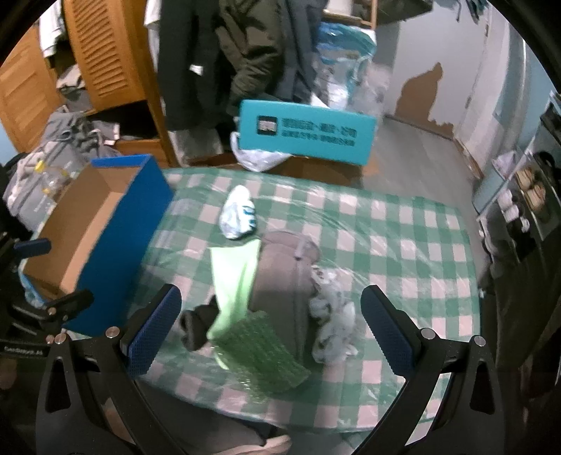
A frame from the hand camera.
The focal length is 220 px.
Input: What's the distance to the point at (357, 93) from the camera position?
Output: 449 mm
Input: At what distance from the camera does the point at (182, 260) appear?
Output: 320 mm
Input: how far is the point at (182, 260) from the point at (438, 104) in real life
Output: 1814 mm
